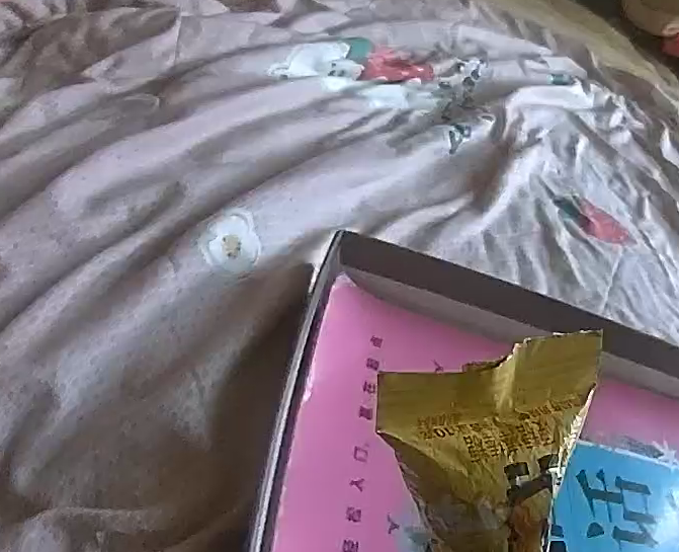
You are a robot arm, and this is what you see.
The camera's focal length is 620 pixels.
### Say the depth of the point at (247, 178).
It's about 319 millimetres away.

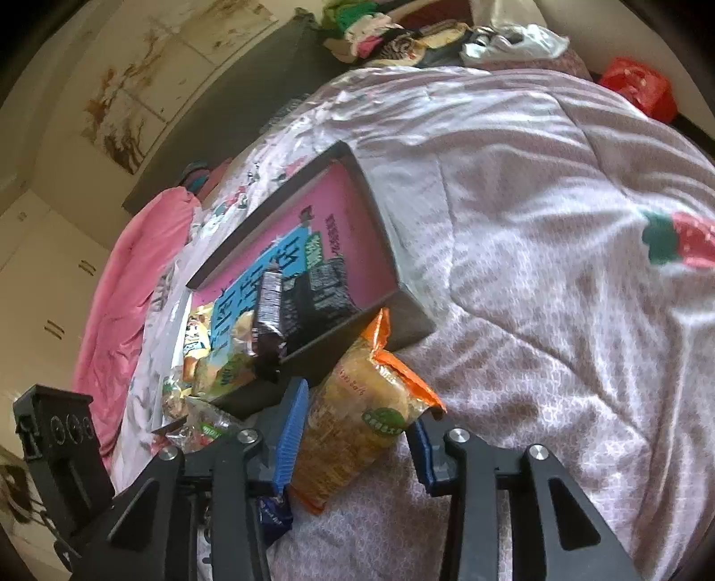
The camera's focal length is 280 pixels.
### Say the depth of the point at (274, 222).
It's about 305 millimetres away.

